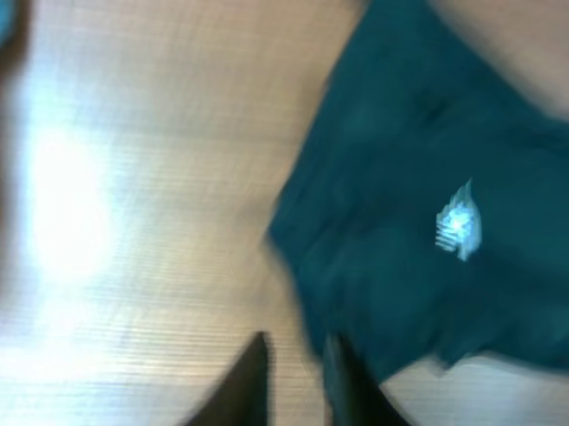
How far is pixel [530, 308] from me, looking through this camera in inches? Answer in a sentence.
The depth is 9.9 inches.
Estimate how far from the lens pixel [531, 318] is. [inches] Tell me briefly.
Close to 9.9 inches.
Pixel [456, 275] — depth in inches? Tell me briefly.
Roughly 9.6 inches from the viewpoint.
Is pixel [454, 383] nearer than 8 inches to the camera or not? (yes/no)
no
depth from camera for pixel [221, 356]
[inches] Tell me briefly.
Approximately 9.0 inches.
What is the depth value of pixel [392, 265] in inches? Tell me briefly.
About 9.4 inches from the camera.
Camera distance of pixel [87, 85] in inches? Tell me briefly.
Estimated at 8.7 inches.
